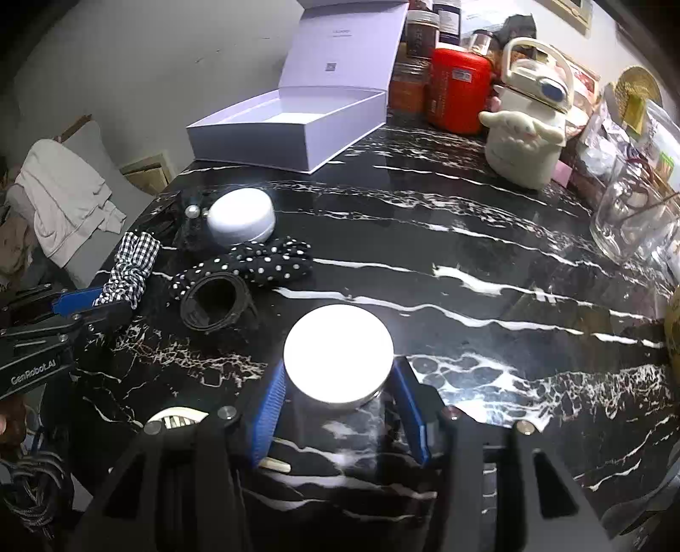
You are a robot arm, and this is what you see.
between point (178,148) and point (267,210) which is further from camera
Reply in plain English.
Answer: Probably point (178,148).
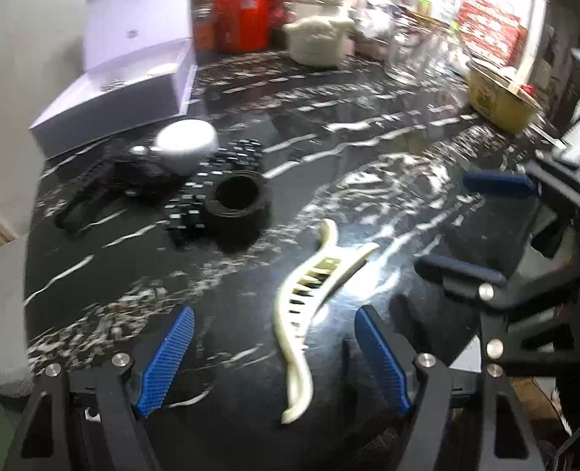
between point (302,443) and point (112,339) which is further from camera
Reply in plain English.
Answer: Probably point (112,339).
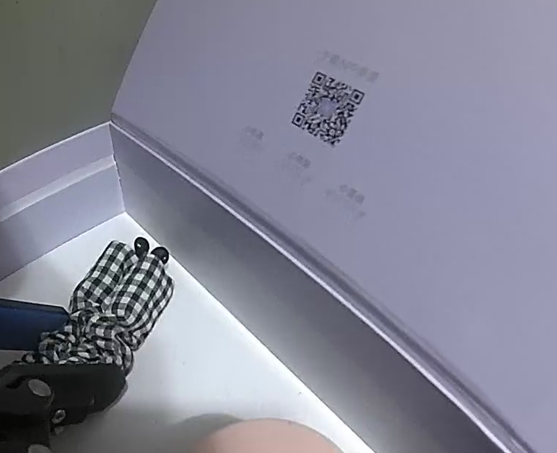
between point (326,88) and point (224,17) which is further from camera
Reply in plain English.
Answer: Probably point (224,17).
